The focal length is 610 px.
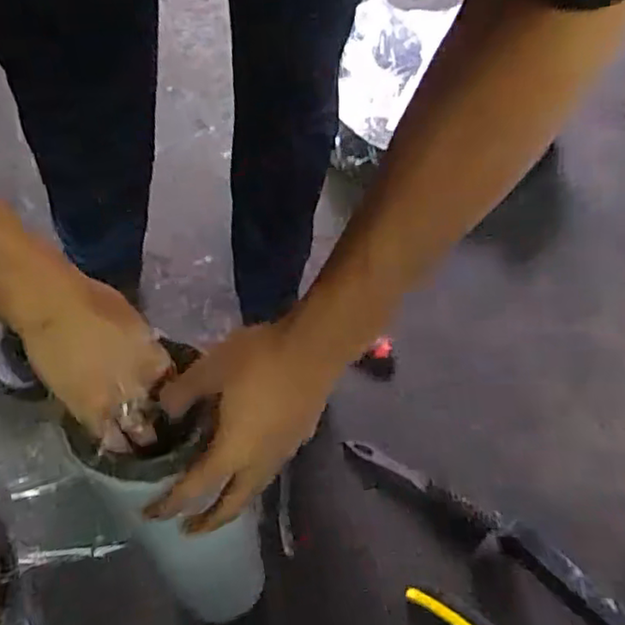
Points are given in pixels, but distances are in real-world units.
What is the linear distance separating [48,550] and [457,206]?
78.6 centimetres

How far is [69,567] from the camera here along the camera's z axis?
83.5cm

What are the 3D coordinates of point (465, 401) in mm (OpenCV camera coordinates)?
(275, 162, 1087)

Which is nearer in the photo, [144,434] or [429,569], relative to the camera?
[144,434]

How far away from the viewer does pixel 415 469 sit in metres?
0.922

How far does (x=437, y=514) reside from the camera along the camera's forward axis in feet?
2.911

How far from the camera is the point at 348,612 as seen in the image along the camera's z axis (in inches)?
32.71

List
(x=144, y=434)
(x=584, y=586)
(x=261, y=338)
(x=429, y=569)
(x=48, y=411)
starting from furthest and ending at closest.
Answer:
(x=48, y=411)
(x=429, y=569)
(x=584, y=586)
(x=144, y=434)
(x=261, y=338)

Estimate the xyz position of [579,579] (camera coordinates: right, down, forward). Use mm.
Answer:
(341, 342, 758)

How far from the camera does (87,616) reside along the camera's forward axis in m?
0.813

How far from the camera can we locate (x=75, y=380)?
1.339 feet

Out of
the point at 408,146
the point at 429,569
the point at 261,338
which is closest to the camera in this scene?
the point at 408,146

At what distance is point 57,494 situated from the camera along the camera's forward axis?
879 millimetres

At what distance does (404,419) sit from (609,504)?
1.204ft

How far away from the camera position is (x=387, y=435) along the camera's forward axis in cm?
95.0

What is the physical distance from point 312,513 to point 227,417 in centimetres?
55.4

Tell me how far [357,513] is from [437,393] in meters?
0.268

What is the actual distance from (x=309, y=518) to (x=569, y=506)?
1.444 feet

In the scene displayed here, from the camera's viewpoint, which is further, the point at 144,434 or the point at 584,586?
the point at 584,586

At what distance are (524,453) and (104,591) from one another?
0.719 m

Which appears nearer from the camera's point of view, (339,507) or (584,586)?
(584,586)

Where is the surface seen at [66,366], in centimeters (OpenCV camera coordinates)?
(-16.5, 3.7, 40.6)

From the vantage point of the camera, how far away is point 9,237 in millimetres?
377
